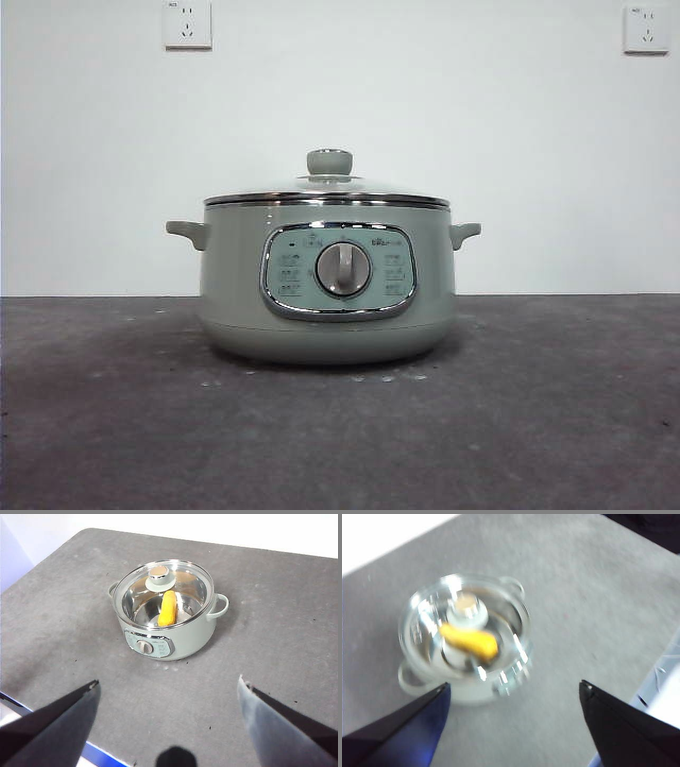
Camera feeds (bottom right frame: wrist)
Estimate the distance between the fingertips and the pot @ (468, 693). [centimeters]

32.2cm

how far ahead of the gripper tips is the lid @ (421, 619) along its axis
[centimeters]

32.8cm

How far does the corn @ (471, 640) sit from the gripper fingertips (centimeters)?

36.7cm

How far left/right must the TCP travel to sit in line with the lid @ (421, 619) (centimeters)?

17.7cm to the left

